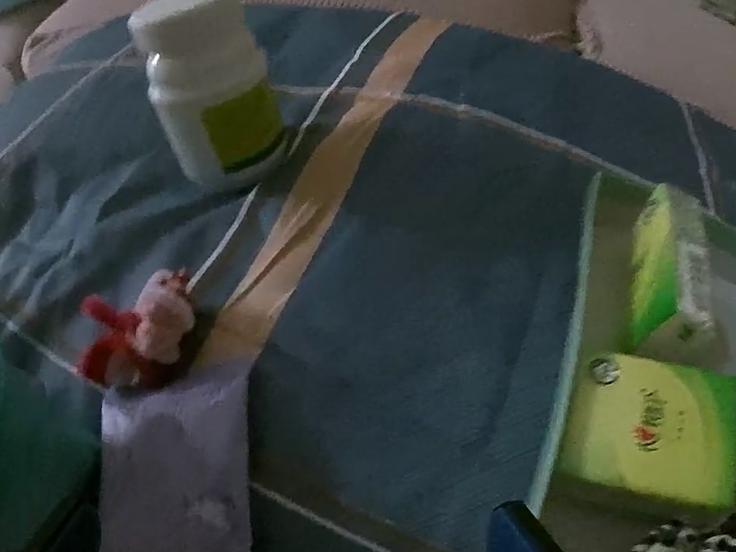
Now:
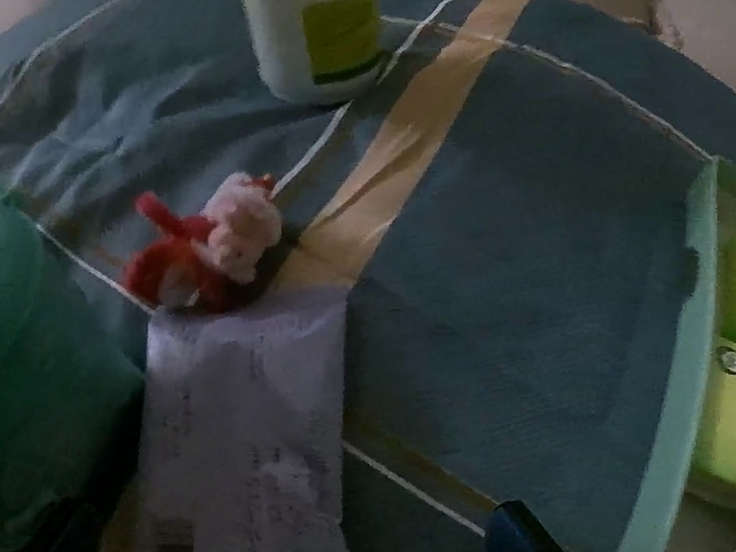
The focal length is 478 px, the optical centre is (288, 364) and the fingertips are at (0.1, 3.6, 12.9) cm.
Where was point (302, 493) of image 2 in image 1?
[220, 527]
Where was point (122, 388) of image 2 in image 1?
[84, 456]
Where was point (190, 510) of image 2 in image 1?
[138, 547]
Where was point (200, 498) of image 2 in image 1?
[145, 536]
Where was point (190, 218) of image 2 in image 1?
[124, 314]
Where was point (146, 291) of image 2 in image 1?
[96, 376]
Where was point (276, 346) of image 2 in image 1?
[193, 413]
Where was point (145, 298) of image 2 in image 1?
[97, 381]
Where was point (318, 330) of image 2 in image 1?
[225, 398]
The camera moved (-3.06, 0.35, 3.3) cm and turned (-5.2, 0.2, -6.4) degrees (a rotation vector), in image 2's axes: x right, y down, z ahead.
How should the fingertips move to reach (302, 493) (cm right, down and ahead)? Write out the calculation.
In image 1: (220, 527)
Lens distortion: small
Without the rotation = (220, 527) rotated by (5.2, -0.2, 6.4) degrees = (205, 472)
Shift in x = 205 - 302 = -97 px
Pixels from centre = 205 - 288 = -83 px
Depth = (focal length × move right - pixels from centre × move ahead) / shift = (478 × (-3.06) - (-83) × 3.3) / (-97) = (-1462.68 - (-273.9)) / (-97) = -1188.78 / (-97) = 12.3 cm
Right of the camera = (x - centre x) × depth / focal length = (302 - 288) × 12.3 / 478 = 0.4 cm
Down from the camera = (y - centre y) × depth / focal length = (493 - 364) × 12.3 / 478 = 3.3 cm
From the fingertips = (right, down, depth) - fingertips = (0.4, 3.3, 12.3) - (0.1, 3.6, 12.9) = (0.3, -0.3, -0.6) cm
Between the fingers? yes
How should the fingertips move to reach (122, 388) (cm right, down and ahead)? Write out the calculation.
In image 1: (84, 456)
Lens distortion: too large to triangulate
Estimated depth ≈ 12.6 cm
Right of the camera ≈ -4.6 cm
Down from the camera ≈ 0.7 cm
From the fingertips = (right, down, depth) - fingertips = (-4.6, 0.7, 12.6) - (0.1, 3.6, 12.9) = (-4.7, -2.9, -0.3) cm
Between the fingers? no
